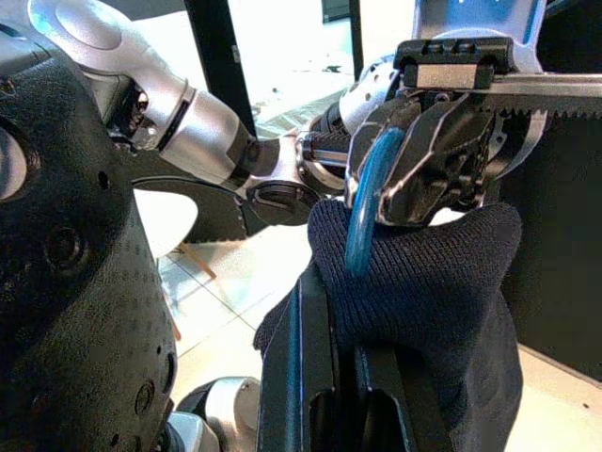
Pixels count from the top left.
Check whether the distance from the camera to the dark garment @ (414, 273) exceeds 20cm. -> no
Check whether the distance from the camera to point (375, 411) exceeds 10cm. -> no
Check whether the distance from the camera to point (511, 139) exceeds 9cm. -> yes
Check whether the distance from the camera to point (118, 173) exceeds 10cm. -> yes
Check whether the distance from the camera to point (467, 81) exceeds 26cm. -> no
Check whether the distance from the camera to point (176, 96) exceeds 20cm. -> yes
